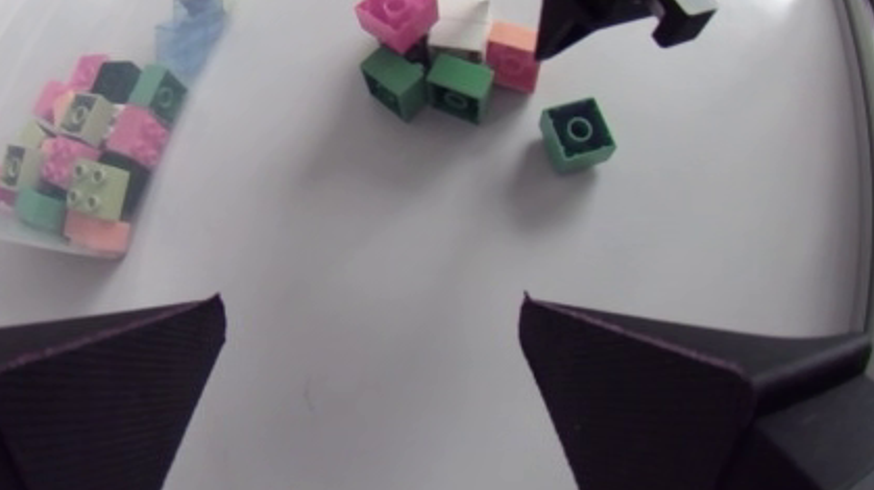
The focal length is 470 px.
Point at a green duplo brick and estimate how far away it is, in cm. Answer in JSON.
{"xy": [457, 78], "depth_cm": 23.9}
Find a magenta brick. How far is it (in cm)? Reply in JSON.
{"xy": [397, 13], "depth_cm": 23.4}
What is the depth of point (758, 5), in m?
0.251
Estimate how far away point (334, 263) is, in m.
0.251
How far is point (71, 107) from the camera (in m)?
0.205
